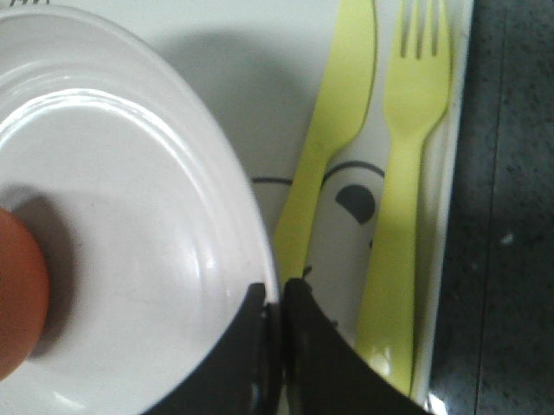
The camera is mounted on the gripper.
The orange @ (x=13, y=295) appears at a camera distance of 5.9 in.
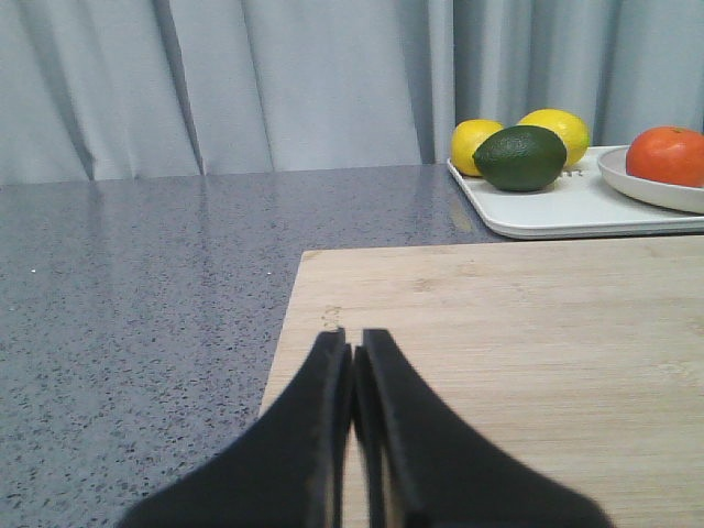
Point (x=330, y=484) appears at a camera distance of 2.9 in.
